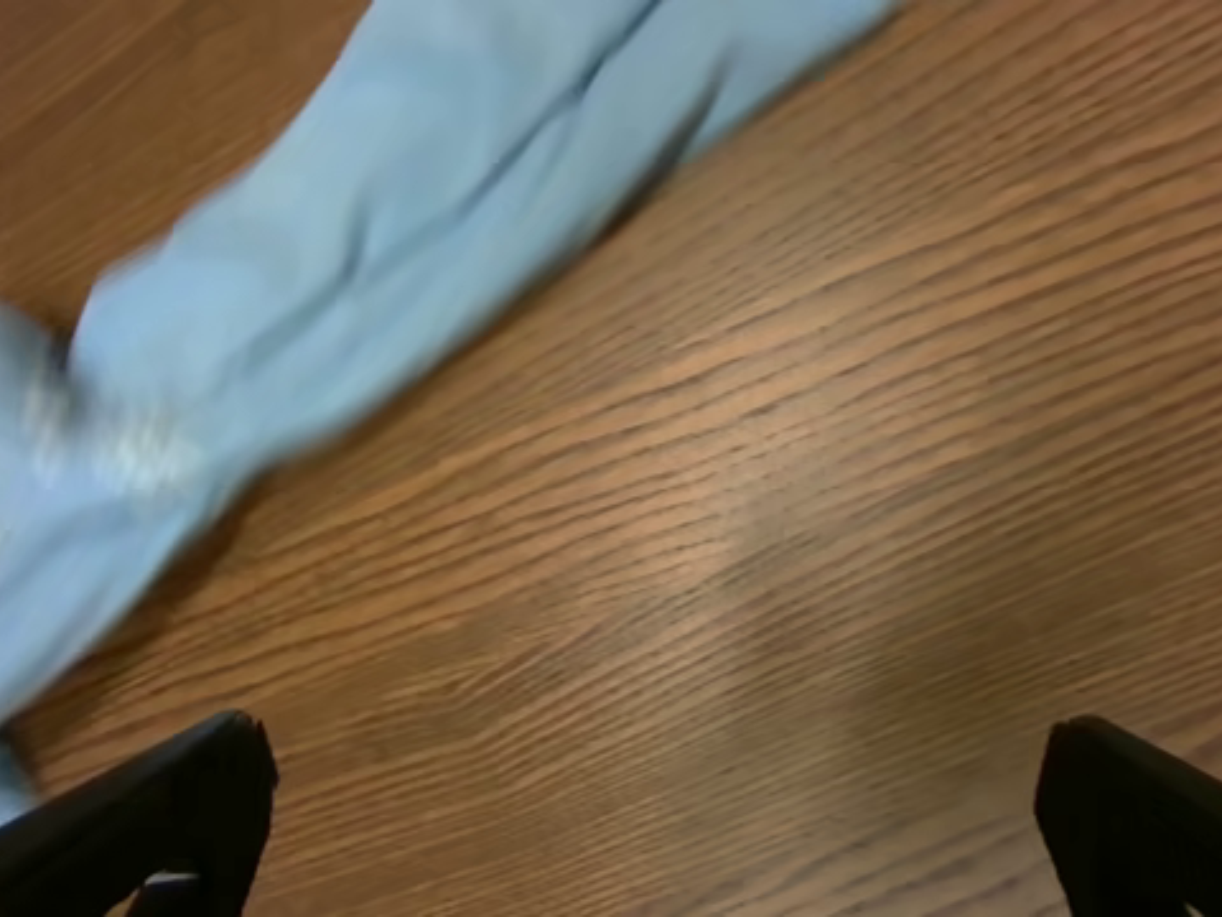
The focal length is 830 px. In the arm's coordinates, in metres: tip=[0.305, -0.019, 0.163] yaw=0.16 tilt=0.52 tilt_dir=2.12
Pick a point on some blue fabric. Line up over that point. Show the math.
Blue fabric: pixel (500, 113)
Going straight down, the gripper lands at: (772, 592)
Error right in the image ≈ -0.098 m
Error up in the image ≈ 0.167 m
Image right, in the arm's axes = (cos(yaw), sin(yaw)) = (cos(0.16), sin(0.16)) = (0.987, 0.159)
Image up, in the arm's axes = (-sin(yaw), cos(yaw)) = (-0.159, 0.987)
Move = error right × image right + error up × image up = -0.098 × (0.987, 0.159) + 0.167 × (-0.159, 0.987) = (-0.123, 0.149) m
Target = tip + move = (0.305, -0.019) + (-0.123, 0.149) = (0.182, 0.130) m
Length of the move = √((-0.123)² + 0.149²) = 0.193 m
Lined up already (within 0.02 m)? 0.193 ≥ 0.02, so no
